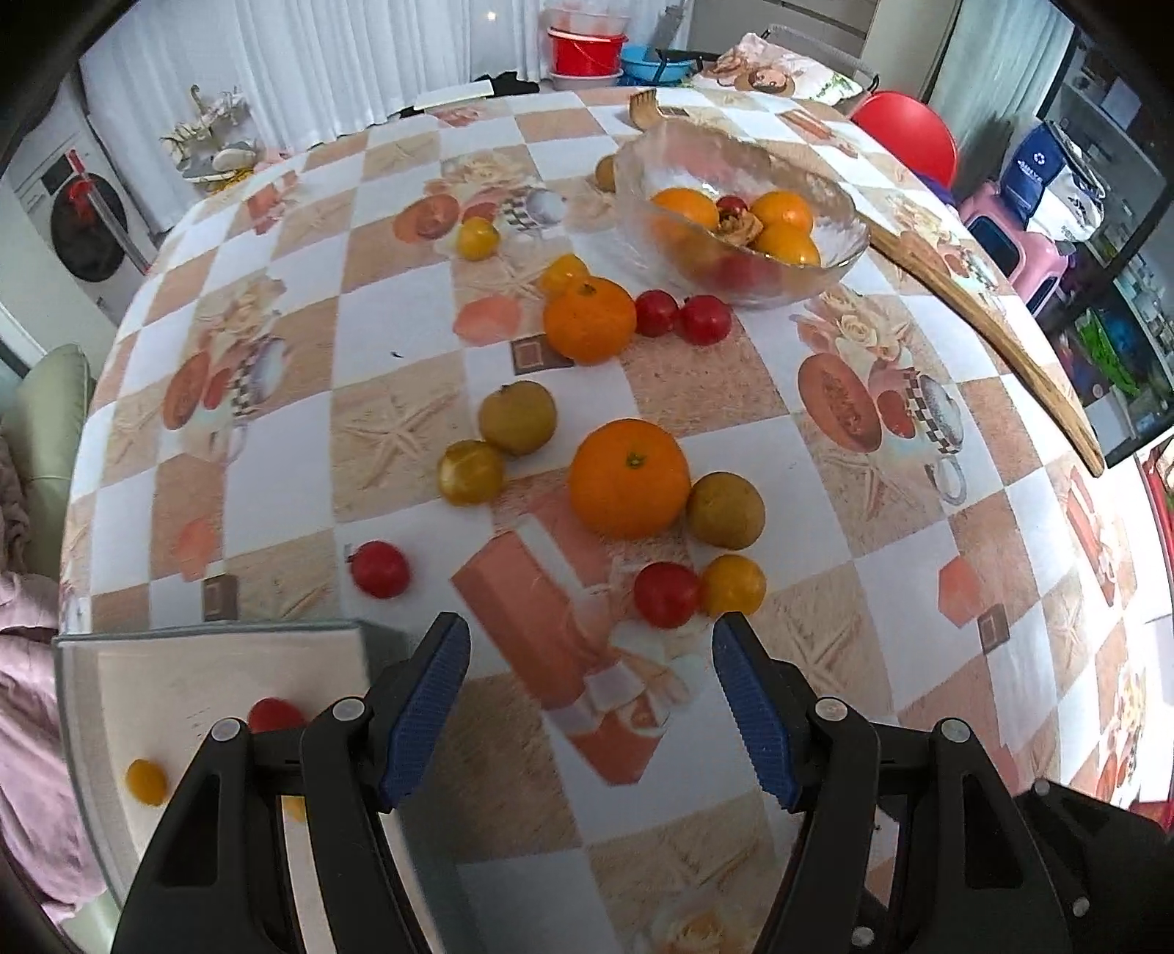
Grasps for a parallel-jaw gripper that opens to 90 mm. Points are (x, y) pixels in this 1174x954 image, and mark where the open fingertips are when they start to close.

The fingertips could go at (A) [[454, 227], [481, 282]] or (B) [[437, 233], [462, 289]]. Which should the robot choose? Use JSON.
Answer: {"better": "A", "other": "slips"}

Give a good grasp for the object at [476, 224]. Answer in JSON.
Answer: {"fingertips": [[423, 251], [542, 243]]}

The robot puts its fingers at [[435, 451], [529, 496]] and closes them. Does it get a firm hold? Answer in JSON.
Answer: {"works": true}

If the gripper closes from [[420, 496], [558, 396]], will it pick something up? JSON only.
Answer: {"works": true}

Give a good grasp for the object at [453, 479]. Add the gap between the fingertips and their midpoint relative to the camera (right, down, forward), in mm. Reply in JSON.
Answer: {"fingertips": [[443, 536], [550, 382]], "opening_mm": 71, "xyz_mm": [-33, -17, 159]}

